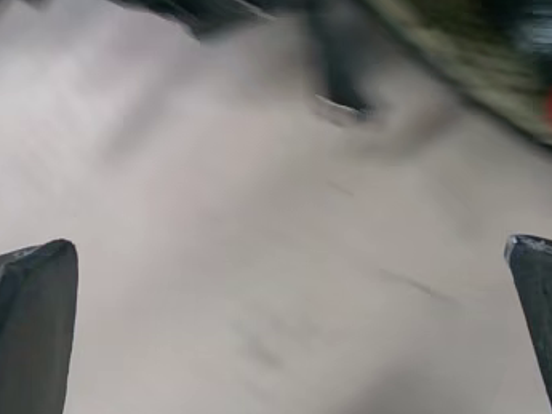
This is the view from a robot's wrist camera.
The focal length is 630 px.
Depth estimate for pixel column 277, row 394, please.
A: 7 cm B: 16 cm C: 11 cm D: 5 cm
-> B: 16 cm
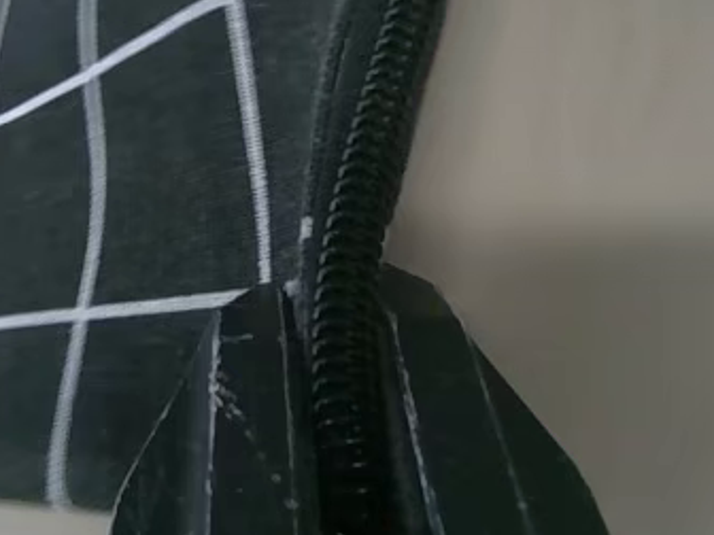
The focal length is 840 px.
Depth estimate for pixel column 436, row 7, please.
A: 16 cm B: 30 cm C: 9 cm
-> C: 9 cm
